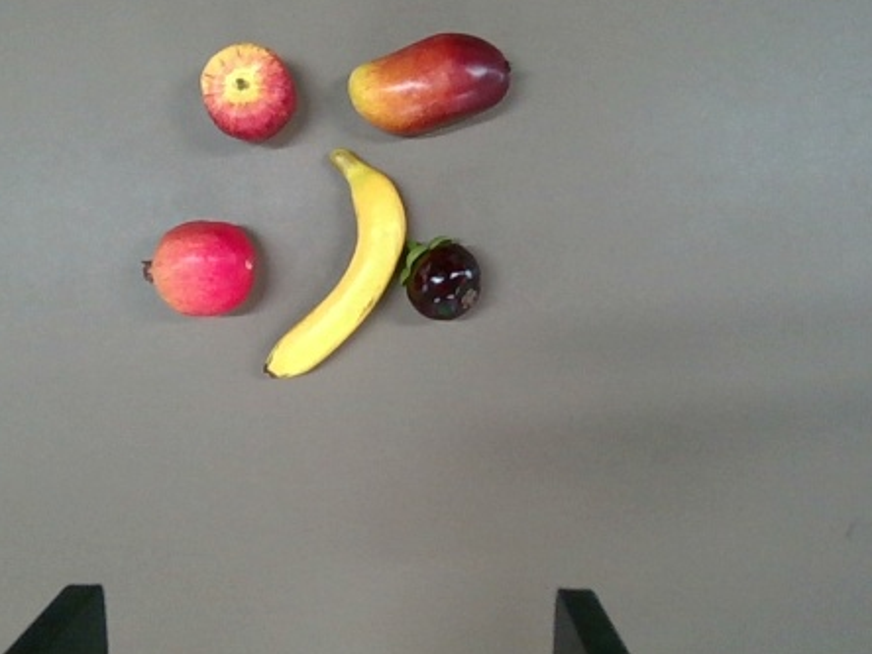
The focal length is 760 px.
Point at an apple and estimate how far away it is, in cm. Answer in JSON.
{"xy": [246, 81], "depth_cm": 56.1}
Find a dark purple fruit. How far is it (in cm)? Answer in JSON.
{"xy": [438, 272], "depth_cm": 58.3}
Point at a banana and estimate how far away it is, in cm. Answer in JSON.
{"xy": [334, 321], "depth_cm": 60.4}
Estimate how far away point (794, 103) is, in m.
0.606
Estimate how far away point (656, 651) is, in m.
0.664
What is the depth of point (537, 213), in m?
0.625
